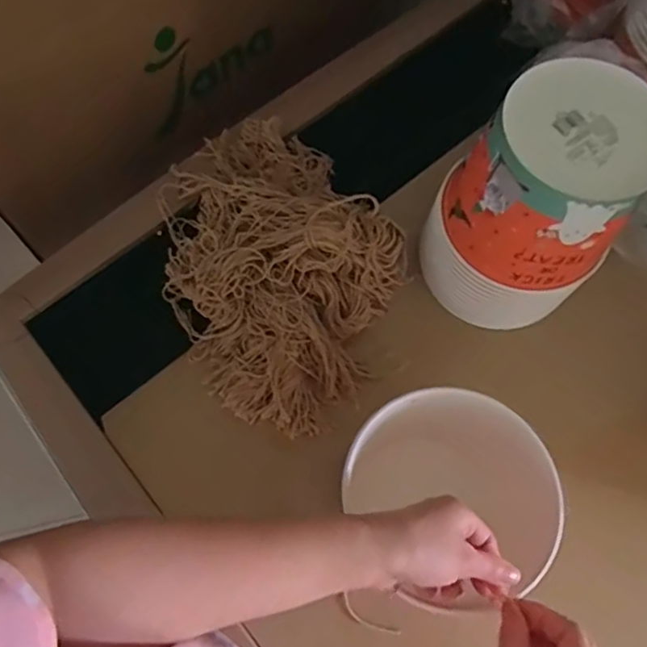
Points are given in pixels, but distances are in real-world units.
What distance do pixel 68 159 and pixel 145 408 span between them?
1.216 feet

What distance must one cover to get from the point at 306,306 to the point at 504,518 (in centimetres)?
26.3

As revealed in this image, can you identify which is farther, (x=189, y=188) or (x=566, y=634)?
(x=189, y=188)

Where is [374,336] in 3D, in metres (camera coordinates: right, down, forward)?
(0.061, 0.015, 0.718)

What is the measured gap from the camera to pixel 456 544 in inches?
15.38

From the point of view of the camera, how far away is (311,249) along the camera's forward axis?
572 mm

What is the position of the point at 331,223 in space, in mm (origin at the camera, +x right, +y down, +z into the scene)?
(7, -96, 580)

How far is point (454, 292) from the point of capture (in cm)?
62.5

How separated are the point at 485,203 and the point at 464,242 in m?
0.06

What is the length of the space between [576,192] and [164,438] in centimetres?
43.3

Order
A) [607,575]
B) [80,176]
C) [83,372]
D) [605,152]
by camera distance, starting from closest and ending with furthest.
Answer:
[605,152], [607,575], [83,372], [80,176]

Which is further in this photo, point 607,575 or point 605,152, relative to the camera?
point 607,575

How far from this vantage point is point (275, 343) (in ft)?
1.96

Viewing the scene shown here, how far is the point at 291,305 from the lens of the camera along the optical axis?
58.9cm

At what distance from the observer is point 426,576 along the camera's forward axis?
38.3cm

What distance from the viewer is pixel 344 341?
615 mm

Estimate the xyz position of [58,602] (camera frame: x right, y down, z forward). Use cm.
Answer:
(-15.2, 15.9, 33.6)

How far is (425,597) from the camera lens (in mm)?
431

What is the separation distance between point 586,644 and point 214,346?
39.9 centimetres

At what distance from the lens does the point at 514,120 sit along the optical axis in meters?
0.46

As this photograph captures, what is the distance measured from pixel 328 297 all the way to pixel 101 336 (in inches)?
10.75

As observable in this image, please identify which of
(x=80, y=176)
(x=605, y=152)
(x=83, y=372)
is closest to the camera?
(x=605, y=152)

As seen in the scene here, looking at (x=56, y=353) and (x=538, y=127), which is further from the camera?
(x=56, y=353)
